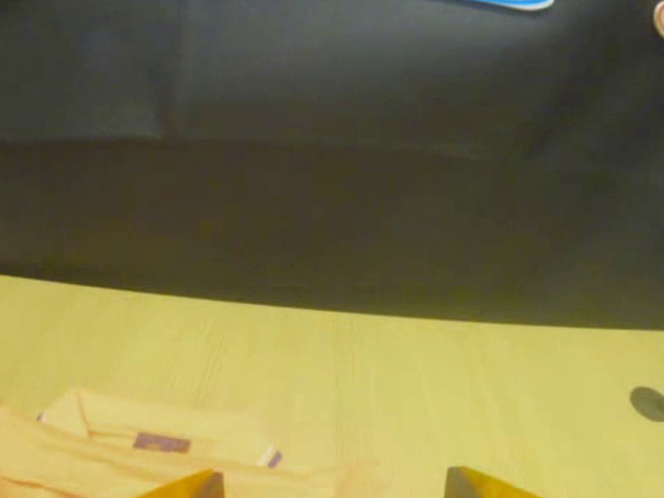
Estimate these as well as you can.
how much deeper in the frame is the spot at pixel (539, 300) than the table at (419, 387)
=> About 11.2 centimetres further away.
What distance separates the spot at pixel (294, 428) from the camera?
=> Roughly 30.5 centimetres.
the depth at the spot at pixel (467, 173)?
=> 41.3 centimetres or so.
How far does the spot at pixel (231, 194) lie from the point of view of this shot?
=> I'd estimate 41.7 centimetres.
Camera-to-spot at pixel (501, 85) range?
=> Maybe 37.6 centimetres.
